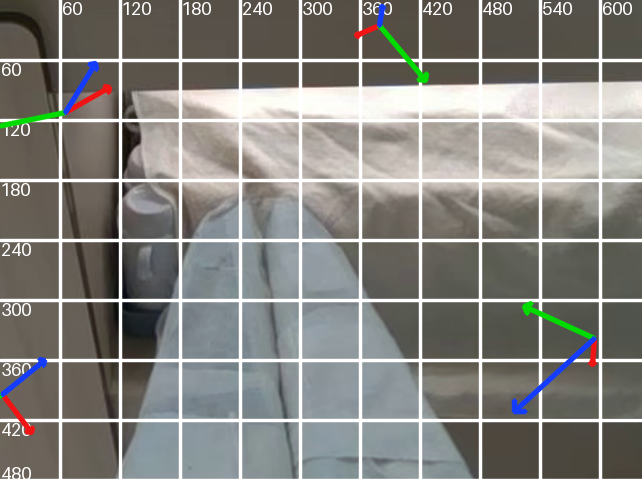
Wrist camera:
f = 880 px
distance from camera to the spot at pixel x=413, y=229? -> 0.947 m.
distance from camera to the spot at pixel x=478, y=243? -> 0.954 m.
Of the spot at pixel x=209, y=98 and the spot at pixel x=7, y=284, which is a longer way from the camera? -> The spot at pixel x=209, y=98.
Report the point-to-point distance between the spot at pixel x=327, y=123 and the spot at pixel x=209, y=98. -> 0.134 m.
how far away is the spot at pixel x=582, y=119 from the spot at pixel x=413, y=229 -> 0.222 m.
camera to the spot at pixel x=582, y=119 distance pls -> 1.000 m.
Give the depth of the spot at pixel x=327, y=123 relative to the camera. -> 0.966 m.
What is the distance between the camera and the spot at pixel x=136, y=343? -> 0.965 m.
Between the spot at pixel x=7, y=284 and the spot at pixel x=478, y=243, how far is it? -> 0.484 m.
